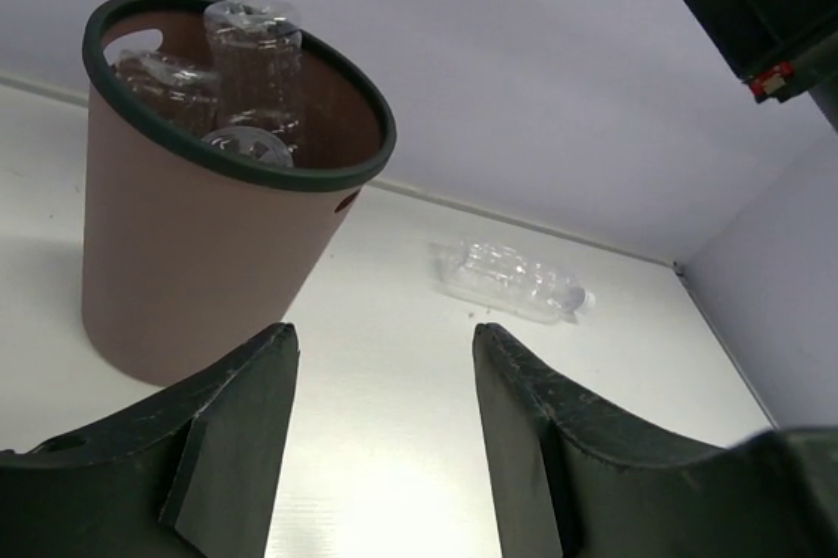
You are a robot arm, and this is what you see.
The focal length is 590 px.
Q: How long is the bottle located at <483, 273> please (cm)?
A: 20.2 centimetres
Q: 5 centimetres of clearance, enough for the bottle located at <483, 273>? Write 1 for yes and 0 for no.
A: 0
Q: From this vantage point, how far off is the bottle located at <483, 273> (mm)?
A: 741 millimetres
